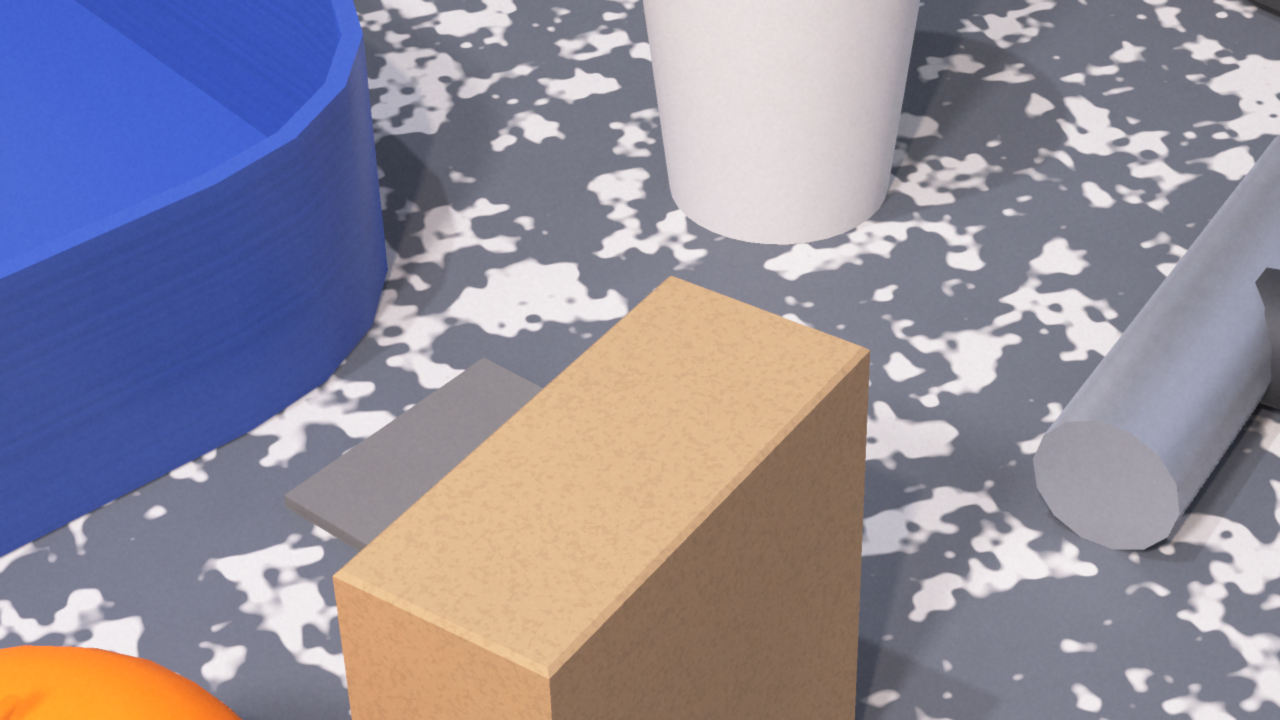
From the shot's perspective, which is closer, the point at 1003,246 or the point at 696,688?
the point at 696,688

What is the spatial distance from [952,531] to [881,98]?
0.10 meters

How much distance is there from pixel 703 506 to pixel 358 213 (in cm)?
17.2

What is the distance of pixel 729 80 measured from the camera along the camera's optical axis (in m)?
0.47

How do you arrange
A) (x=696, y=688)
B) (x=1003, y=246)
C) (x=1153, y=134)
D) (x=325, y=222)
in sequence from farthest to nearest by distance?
(x=1153, y=134)
(x=1003, y=246)
(x=325, y=222)
(x=696, y=688)

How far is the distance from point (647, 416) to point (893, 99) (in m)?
0.18

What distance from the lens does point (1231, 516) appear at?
0.43 metres

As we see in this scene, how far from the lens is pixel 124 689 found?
12.23 inches

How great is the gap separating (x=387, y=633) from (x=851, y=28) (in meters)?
0.20

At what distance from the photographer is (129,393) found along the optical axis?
0.43m

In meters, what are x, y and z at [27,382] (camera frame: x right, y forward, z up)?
(-0.104, 0.415, -0.004)

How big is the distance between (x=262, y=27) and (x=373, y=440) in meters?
0.11

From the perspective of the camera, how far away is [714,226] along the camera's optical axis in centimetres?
50.3

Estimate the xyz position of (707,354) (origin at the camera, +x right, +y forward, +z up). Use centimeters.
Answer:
(0.9, 33.6, 0.1)

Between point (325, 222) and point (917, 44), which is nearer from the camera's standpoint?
point (325, 222)

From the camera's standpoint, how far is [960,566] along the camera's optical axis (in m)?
0.42

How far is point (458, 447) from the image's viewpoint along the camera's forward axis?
44.7 cm

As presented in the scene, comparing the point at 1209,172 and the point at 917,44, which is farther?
the point at 917,44

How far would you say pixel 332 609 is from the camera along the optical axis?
1.370ft

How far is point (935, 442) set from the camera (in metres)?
0.45

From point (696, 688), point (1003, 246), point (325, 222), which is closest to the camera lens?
point (696, 688)

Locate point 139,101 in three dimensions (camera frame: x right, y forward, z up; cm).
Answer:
(-11.1, 54.4, 5.7)
